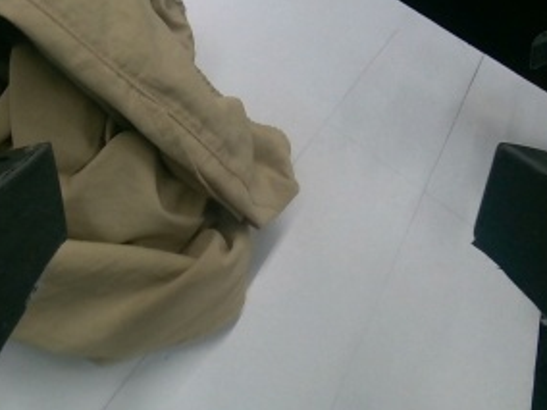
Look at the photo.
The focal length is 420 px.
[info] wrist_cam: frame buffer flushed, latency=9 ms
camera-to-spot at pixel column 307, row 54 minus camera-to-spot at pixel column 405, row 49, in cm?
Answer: -6
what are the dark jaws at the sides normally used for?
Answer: they're used for gripping and picking things up.
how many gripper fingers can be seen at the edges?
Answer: two
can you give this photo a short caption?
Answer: crumpled tan fabric on a white surface
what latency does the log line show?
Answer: 9 ms
